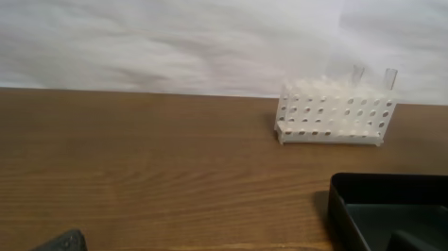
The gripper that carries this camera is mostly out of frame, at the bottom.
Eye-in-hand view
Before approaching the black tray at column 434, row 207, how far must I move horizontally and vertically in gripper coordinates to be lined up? Right: 0.240 m, down: 0.179 m
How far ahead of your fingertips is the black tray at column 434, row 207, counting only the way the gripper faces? 0.251 m
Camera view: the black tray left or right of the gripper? Right
